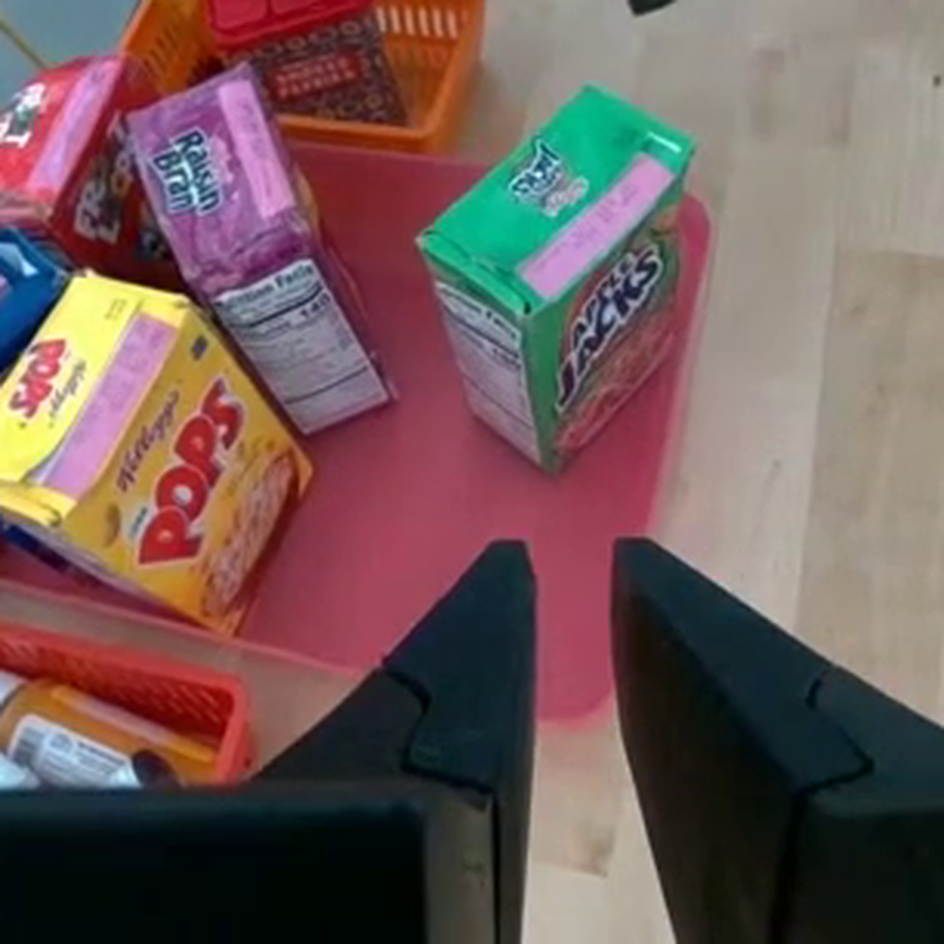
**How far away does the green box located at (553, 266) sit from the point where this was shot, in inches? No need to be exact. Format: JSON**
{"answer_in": 11}

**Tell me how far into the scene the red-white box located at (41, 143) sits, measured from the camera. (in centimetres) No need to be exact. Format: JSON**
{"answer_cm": 31}

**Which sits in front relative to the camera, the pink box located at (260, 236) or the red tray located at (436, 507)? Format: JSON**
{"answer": "pink box"}

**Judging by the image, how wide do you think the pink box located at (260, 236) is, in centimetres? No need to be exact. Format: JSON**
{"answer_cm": 4}

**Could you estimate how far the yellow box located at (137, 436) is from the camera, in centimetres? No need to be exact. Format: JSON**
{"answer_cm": 27}

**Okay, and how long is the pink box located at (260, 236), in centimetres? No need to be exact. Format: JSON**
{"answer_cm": 13}

